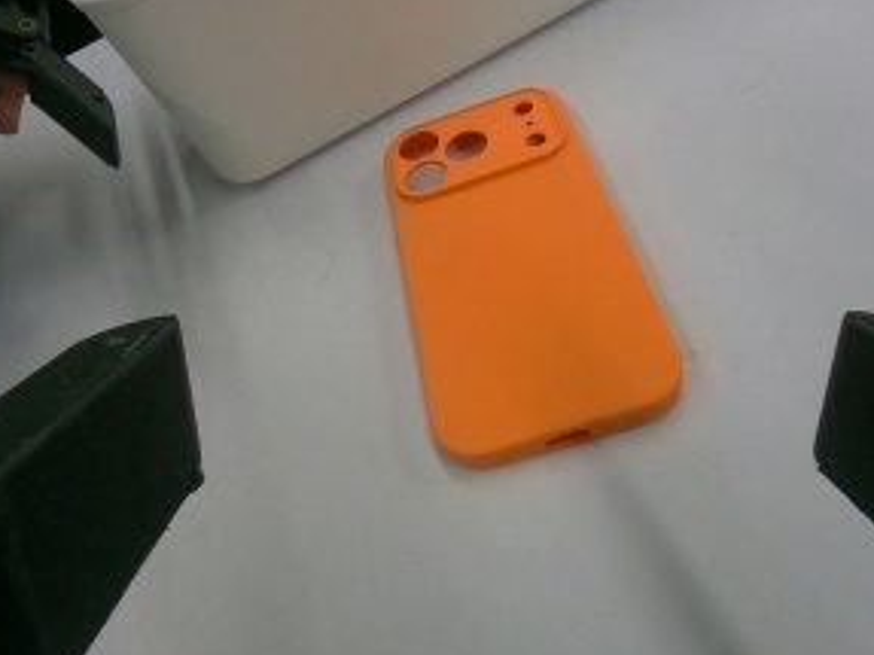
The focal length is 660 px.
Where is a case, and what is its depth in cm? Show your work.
Position in the image: (531, 293)
Opposite edges: (408, 305), (628, 243)
Size in the image = √((628 − 408)² + (305 − 243)²) = 229 px
Physical size ≈ 7.4 cm
Depth = focal length × physical size / size in the image = 660 × 7.4 / 229 = 21.3 cm
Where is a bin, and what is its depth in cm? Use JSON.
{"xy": [318, 62], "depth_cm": 26.1}
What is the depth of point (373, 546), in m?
0.19
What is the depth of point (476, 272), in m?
0.22
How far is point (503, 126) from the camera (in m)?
0.25
